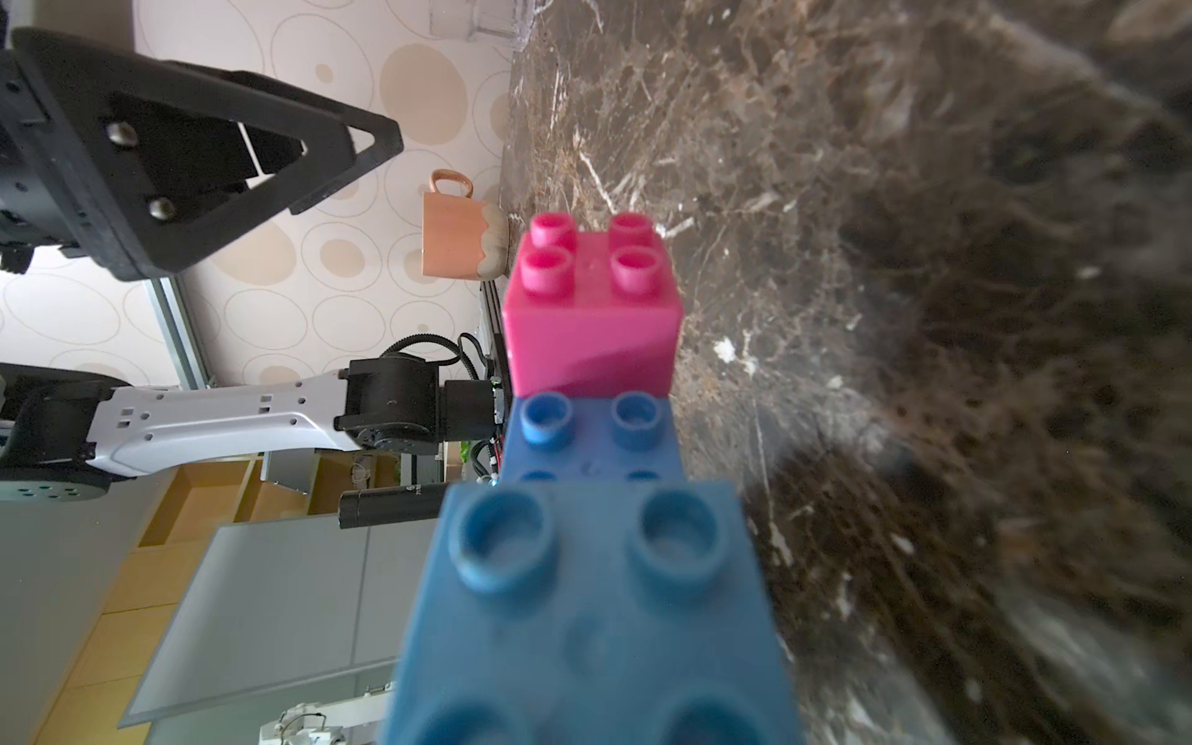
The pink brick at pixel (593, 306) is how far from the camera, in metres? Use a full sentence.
From the viewpoint of this photo, the pink brick at pixel (593, 306) is 0.072 m away.
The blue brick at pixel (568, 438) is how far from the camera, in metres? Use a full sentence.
From the viewpoint of this photo, the blue brick at pixel (568, 438) is 0.071 m away.
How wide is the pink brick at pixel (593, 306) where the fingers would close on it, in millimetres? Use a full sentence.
The pink brick at pixel (593, 306) is roughly 31 mm across.
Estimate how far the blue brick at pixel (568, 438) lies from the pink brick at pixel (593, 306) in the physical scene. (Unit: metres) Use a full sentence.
In the real scene, the pink brick at pixel (593, 306) and the blue brick at pixel (568, 438) are separated by 0.022 m, point to point.
